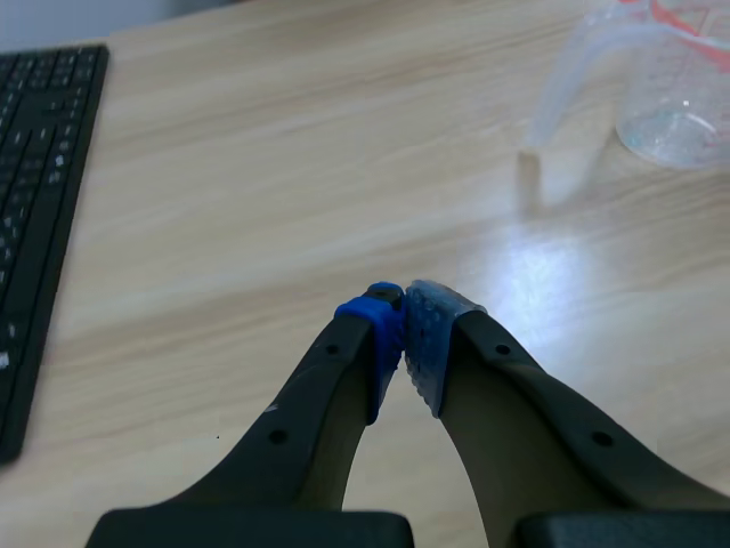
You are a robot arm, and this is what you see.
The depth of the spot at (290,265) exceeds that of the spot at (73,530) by 8 cm.
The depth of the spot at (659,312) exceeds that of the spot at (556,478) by 16 cm.
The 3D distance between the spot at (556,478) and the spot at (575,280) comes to 20 cm.
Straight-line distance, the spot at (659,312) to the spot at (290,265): 20 cm.
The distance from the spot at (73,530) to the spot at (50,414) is 6 cm.
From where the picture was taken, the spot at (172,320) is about 25 cm away.
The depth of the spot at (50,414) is 22 cm.
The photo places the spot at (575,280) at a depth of 24 cm.
